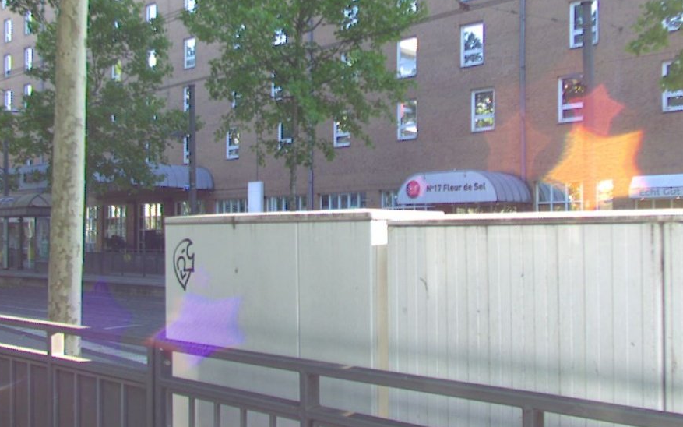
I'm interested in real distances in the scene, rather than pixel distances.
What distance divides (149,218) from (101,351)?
39.5 meters

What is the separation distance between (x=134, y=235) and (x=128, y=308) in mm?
31195

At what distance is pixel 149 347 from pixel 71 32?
659 centimetres

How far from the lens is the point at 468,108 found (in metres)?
33.1

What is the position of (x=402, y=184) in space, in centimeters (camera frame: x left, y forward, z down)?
(-270, 3522, -128)

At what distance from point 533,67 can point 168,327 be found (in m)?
21.5

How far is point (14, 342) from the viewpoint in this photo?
10135 mm

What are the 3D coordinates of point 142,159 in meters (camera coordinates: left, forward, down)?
(8.12, 31.26, -2.13)

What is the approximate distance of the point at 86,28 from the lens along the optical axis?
4.22 m

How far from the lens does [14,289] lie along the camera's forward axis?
2663 centimetres

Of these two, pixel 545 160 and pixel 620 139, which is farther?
pixel 545 160

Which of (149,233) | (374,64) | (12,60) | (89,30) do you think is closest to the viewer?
(89,30)

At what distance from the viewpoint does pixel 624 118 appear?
94.5 feet

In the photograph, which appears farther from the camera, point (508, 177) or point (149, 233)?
point (149, 233)

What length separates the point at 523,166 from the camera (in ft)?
103

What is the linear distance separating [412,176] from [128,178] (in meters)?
12.4

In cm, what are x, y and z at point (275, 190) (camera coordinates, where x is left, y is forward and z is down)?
(349, 4049, -116)

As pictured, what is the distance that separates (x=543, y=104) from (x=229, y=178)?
18678mm

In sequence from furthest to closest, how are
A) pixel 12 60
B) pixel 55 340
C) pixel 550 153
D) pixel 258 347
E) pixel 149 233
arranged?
pixel 12 60 > pixel 149 233 > pixel 550 153 > pixel 258 347 > pixel 55 340

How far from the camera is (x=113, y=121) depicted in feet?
104

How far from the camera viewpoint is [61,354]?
9.43 meters

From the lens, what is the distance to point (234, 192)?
42.6 m
